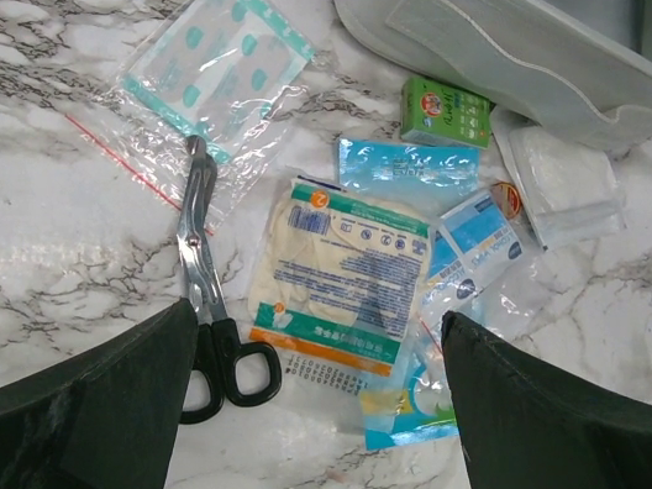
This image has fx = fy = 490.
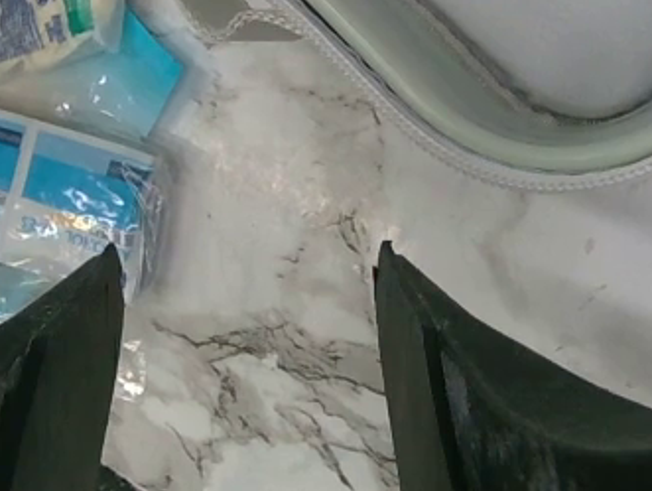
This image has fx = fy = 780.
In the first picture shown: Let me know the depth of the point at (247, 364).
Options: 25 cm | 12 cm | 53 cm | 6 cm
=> 25 cm
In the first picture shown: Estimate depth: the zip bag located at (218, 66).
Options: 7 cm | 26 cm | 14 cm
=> 26 cm
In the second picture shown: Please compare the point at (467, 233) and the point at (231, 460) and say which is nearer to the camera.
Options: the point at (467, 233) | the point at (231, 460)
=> the point at (467, 233)
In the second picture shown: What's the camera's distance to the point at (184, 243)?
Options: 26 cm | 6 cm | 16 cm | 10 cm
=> 26 cm
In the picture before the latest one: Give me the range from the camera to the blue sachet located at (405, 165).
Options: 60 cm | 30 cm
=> 30 cm
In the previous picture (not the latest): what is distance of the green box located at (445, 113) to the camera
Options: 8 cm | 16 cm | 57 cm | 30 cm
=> 30 cm
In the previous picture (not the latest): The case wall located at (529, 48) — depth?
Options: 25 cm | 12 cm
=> 25 cm
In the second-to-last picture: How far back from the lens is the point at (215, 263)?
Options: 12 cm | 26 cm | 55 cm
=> 26 cm
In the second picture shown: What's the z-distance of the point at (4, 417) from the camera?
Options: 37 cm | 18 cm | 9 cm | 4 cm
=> 9 cm
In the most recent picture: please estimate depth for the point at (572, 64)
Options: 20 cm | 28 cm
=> 20 cm
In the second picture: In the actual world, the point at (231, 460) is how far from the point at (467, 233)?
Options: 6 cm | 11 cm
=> 11 cm
